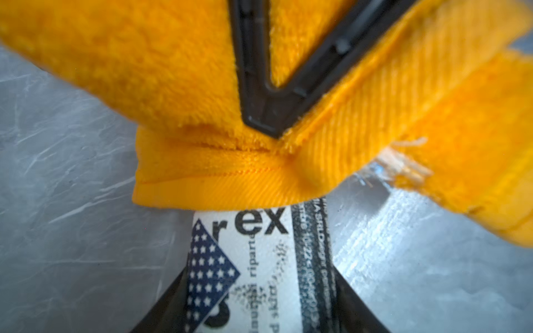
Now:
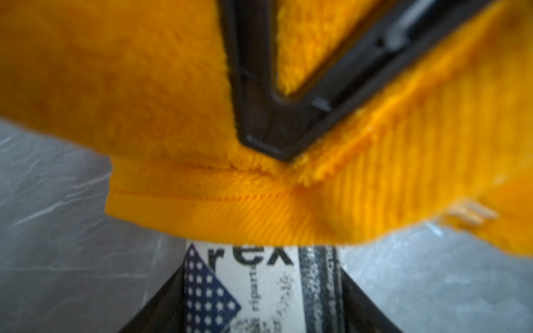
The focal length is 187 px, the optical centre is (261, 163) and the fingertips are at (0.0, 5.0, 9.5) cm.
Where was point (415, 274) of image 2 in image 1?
[400, 266]
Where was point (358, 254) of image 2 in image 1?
[346, 247]
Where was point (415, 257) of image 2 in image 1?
[398, 251]
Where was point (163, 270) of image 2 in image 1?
[176, 263]
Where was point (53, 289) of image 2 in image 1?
[81, 279]
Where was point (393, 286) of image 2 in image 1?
[379, 277]
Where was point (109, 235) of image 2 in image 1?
[130, 232]
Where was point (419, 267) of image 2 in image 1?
[402, 260]
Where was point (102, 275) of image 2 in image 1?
[123, 267]
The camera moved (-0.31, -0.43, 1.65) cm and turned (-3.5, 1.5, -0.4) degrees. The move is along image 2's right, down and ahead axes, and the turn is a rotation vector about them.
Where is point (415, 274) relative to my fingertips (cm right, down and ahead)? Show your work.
In image 1: (400, 266)
Lens distortion: small
Corrected for the turn = (400, 266) rotated by (3.5, -1.5, 0.4) degrees = (388, 251)
Parallax in x = 388 - 415 = -27 px
Pixels from centre = 388 - 261 = 127 px
Depth = (focal length · move right - pixels from centre · move ahead) / parallax = (187 · (-0.31) - 127 · 1.65) / (-27) = (-57.97 - 209.55) / (-27) = -267.52 / (-27) = 9.9 cm
Right of the camera ≈ 8.3 cm
Down from the camera ≈ 5.6 cm
From the fingertips = (right, down, depth) - fingertips = (8.3, 5.6, 9.9) - (0.0, 5.0, 9.5) = (8.3, 0.6, 0.4) cm
Between the fingers? no
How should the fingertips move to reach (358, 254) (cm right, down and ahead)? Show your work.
In image 1: (346, 247)
Lens distortion: small
Corrected for the turn = (346, 247) rotated by (3.5, -1.5, 0.4) degrees = (338, 233)
Parallax in y = 233 - 254 = -21 px
Pixels from centre = 233 - 163 = 70 px
Depth = (focal length · move down - pixels from centre · move ahead) / parallax = (187 · (-0.43) - 70 · 1.65) / (-21) = (-80.41 - 115.5) / (-21) = -195.91 / (-21) = 9.3 cm
Right of the camera ≈ 4.8 cm
Down from the camera ≈ 4.3 cm
From the fingertips = (right, down, depth) - fingertips = (4.8, 4.3, 9.3) - (0.0, 5.0, 9.5) = (4.8, -0.7, -0.2) cm
Between the fingers? maybe
